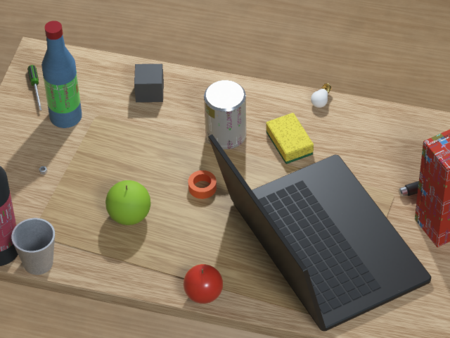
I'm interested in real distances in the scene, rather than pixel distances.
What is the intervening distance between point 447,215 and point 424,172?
0.276ft

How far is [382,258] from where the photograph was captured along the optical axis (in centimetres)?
277.5

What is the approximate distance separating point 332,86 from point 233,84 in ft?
4.291

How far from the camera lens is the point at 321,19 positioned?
4.340 metres

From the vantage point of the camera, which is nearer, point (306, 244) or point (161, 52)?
point (306, 244)

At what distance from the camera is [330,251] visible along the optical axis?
2787mm

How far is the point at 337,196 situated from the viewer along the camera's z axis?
286.3 centimetres

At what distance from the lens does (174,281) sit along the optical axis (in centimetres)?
277.1

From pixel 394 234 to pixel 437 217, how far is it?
92 mm

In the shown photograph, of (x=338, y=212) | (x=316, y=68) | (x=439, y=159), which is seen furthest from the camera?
(x=316, y=68)

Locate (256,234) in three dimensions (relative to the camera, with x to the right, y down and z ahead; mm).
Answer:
(54, 113, 2810)

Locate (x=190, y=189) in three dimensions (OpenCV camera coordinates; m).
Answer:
(-0.060, 0.036, 2.878)

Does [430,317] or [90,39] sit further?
[90,39]

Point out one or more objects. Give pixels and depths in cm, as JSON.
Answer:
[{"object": "can", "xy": [226, 113], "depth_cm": 287.5}, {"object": "laptop", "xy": [326, 239], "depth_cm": 280.4}]

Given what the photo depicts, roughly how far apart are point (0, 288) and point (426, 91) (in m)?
1.193

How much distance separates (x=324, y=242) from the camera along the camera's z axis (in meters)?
2.800

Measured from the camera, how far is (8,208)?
8.892 feet

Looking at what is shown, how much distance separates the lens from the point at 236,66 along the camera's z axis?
423.6 centimetres
